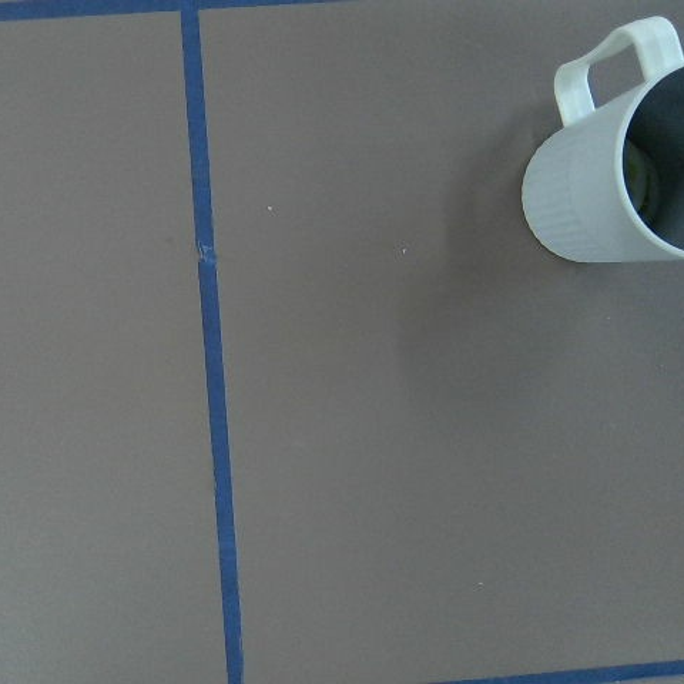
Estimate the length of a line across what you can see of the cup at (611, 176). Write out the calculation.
Real size ≈ 10.9 cm
Edges: (611, 33), (611, 262)
Size in pixels = 262 - 33 = 229 px
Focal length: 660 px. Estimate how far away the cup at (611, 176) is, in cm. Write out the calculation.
Depth = focal length · real size / size in pixels = 660 · 10.9 / 229 = 31.4 cm
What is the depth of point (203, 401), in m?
0.37
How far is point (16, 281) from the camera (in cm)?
36.4
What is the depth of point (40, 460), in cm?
37.1
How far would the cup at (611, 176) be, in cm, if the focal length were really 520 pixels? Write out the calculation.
Depth = focal length · real size / size in pixels = 520 · 10.9 / 229 = 24.8 cm
